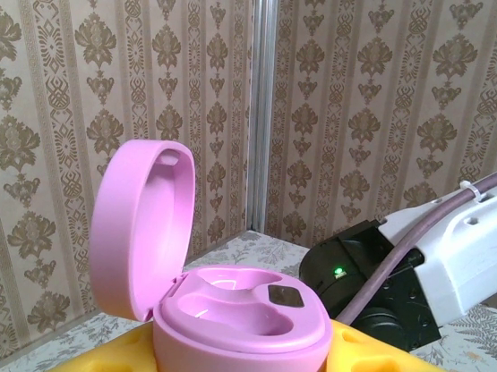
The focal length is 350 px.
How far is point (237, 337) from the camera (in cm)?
6.2
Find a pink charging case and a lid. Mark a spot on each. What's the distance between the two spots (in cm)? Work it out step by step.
Pink charging case: at (244, 333), depth: about 6.4 cm
Lid: at (128, 198), depth: about 6.1 cm
Gap in the image plane: about 3.2 cm
Depth gap = 6.4 - 6.1 = 0.3 cm
Straight-line distance = sqrt(gap in the image plane^2 + depth gap^2) = sqrt(3.2^2 + 0.3^2) = 3.2 cm
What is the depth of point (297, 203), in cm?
90.1
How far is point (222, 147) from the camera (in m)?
0.818
